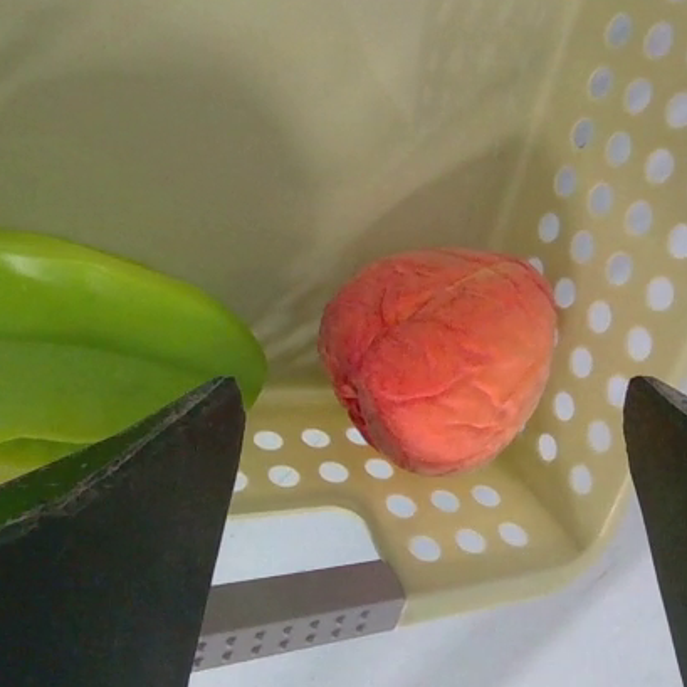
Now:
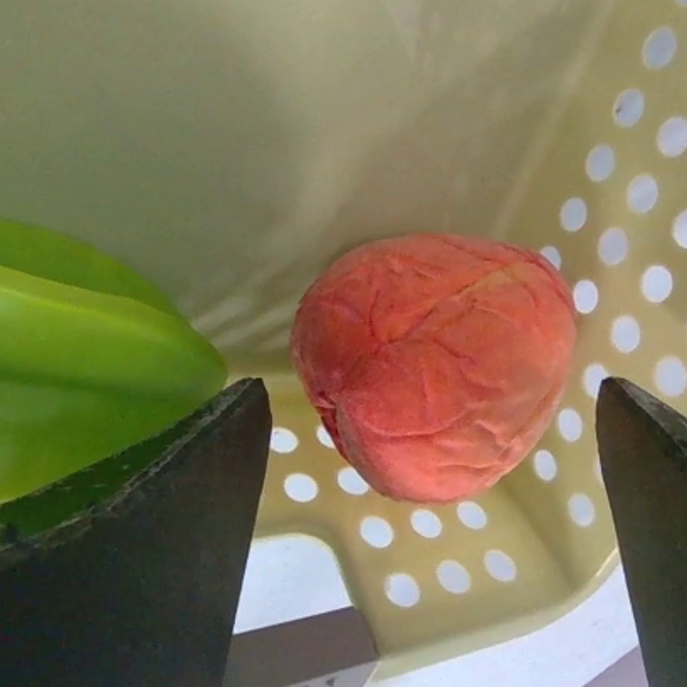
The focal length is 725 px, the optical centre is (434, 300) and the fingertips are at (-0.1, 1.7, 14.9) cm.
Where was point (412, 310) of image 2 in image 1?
[413, 299]
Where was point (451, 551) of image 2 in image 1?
[468, 522]
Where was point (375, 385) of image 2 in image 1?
[386, 359]
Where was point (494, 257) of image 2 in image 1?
[481, 259]
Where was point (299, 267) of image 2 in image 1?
[323, 289]
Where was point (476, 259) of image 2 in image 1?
[465, 261]
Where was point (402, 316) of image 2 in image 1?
[405, 304]
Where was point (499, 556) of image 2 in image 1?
[512, 527]
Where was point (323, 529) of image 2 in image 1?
[353, 503]
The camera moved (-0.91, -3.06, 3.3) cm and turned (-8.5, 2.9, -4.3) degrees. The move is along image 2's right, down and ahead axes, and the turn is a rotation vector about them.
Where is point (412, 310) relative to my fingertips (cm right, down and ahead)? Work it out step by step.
In image 1: (413, 299)
Lens distortion: small
Without the rotation = (413, 299) rotated by (8.5, -2.9, 4.3) degrees = (380, 188)
Disparity in y = 188 - 310 = -122 px
Pixels from centre = 188 - 300 = -112 px
Depth = (focal length × move down - pixels from centre × move ahead) / disparity = (725 × (-3.06) - (-112) × 3.3) / (-122) = (-2218.5 - (-369.6)) / (-122) = -1848.9 / (-122) = 15.2 cm
Right of the camera = (x - centre x) × depth / focal length = (412 - 434) × 15.2 / 725 = -0.5 cm
Down from the camera = (y - centre y) × depth / focal length = (310 - 300) × 15.2 / 725 = 0.2 cm
From the fingertips = (right, down, depth) - fingertips = (-0.5, 0.2, 15.2) - (-0.1, 1.7, 14.9) = (-0.4, -1.5, 0.3) cm
Between the fingers? maybe
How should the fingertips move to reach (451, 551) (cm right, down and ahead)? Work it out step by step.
In image 1: (468, 522)
Lens distortion: small
Without the rotation = (468, 522) rotated by (8.5, -2.9, 4.3) degrees = (419, 409)
Disparity in y = 409 - 551 = -142 px
Pixels from centre = 409 - 300 = 109 px
Depth = (focal length × move down - pixels from centre × move ahead) / disparity = (725 × (-3.06) - 109 × 3.3) / (-142) = (-2218.5 - 359.7) / (-142) = -2578.2 / (-142) = 18.2 cm
Right of the camera = (x - centre x) × depth / focal length = (451 - 434) × 18.2 / 725 = 0.4 cm
Down from the camera = (y - centre y) × depth / focal length = (551 - 300) × 18.2 / 725 = 6.3 cm
From the fingertips = (right, down, depth) - fingertips = (0.4, 6.3, 18.2) - (-0.1, 1.7, 14.9) = (0.5, 4.6, 3.3) cm
Between the fingers? no
